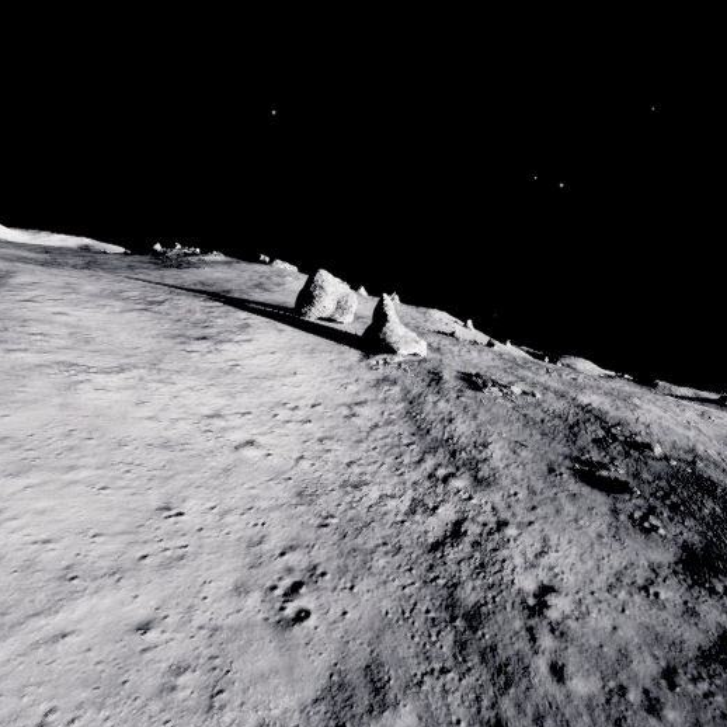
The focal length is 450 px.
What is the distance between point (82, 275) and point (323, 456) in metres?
37.4

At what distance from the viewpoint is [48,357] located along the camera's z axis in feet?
79.9

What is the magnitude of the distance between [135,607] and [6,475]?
714 cm

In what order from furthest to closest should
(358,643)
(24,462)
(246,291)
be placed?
(246,291)
(24,462)
(358,643)

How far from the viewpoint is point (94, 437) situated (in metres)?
19.2

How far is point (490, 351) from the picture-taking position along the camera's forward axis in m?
64.2

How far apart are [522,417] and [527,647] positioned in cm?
2480

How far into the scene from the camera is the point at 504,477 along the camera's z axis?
28.3 metres

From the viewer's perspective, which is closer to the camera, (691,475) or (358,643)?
(358,643)

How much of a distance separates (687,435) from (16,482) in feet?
154

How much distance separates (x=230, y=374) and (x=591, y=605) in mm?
24435

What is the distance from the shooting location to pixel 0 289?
3212cm

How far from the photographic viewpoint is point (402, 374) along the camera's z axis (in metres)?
42.3

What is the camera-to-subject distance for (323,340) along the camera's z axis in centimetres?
4670

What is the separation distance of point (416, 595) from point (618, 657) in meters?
6.78

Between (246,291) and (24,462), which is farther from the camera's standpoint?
(246,291)

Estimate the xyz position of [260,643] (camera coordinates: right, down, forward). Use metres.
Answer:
(-2.73, 7.37, 12.27)

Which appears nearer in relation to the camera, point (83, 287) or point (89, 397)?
point (89, 397)

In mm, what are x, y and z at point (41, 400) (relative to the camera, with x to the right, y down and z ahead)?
(-14480, 1652, 20111)

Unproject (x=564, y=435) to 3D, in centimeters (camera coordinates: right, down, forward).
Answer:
(1577, 562, 3581)

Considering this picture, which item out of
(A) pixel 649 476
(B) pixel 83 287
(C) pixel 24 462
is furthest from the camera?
(B) pixel 83 287

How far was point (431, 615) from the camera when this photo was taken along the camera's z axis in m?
15.6

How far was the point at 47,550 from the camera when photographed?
12.6 m
